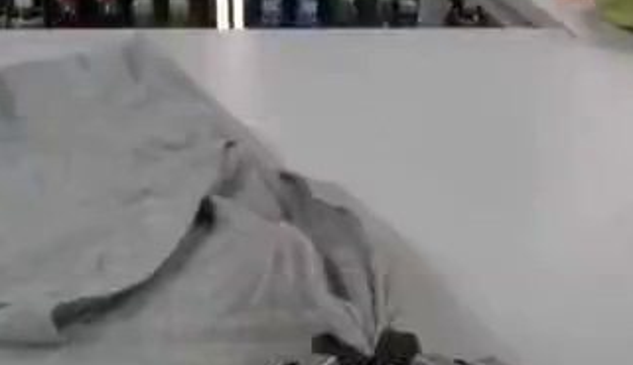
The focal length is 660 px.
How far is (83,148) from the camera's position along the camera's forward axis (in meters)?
0.404

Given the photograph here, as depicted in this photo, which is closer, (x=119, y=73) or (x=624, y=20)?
(x=119, y=73)

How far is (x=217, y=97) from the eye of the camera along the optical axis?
1.605 feet

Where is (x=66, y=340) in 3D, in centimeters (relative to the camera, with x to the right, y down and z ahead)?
(-10.2, 6.5, 27.0)

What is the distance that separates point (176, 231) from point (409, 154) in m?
0.180

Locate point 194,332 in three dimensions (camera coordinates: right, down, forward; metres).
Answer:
(-0.050, 0.061, 0.268)

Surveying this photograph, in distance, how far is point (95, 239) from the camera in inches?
12.70

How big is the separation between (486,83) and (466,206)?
0.191 m

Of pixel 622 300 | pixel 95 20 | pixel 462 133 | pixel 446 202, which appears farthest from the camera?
pixel 95 20

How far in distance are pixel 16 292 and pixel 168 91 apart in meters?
0.220

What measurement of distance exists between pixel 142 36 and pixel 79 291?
0.347 meters

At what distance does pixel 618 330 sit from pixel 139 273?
9.01 inches

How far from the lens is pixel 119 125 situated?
43.1 centimetres

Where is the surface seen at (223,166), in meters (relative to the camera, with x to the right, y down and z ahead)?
(-0.051, -0.008, 0.370)

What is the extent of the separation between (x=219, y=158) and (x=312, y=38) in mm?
262

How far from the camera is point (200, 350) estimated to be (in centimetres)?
26.0

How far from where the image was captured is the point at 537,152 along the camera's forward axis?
0.451 meters

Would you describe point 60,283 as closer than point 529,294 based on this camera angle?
Yes

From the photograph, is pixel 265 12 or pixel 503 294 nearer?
pixel 503 294

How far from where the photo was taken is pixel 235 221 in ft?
1.066

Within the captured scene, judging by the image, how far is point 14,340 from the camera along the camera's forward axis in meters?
0.269

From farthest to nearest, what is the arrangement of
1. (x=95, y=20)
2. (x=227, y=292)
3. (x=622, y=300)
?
1. (x=95, y=20)
2. (x=622, y=300)
3. (x=227, y=292)

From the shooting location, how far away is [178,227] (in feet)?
1.061
